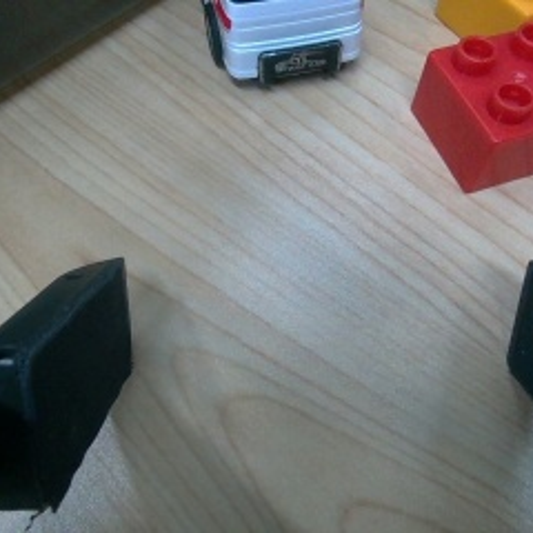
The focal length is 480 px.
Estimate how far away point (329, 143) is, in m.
0.129
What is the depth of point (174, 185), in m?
0.123
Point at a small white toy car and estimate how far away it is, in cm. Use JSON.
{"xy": [278, 38], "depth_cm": 12.7}
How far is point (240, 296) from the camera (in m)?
0.108
